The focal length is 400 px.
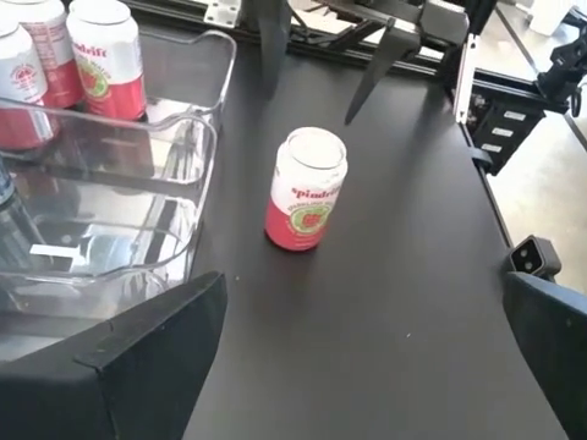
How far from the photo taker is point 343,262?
421 millimetres

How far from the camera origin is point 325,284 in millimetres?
401

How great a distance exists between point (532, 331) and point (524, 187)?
2462mm

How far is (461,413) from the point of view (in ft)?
1.103

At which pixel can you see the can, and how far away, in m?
(303, 190), 0.355 m

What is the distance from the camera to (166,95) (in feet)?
1.821

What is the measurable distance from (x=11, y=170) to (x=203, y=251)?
0.704ft

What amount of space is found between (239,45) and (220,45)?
3.1 centimetres

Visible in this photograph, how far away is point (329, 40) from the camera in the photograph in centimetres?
71.5

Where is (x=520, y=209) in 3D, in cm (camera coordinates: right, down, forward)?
(123.7, -5.7, 204.1)

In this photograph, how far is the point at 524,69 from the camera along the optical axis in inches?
126.10

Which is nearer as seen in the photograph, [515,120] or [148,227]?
[148,227]

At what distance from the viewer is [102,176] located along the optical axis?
44.4cm

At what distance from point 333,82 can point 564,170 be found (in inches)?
94.14

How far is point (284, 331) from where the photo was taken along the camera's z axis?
36.2 centimetres

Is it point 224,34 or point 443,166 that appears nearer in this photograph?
point 443,166

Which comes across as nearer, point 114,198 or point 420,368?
point 420,368

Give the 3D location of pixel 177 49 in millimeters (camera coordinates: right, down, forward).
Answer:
(-175, -262, 630)
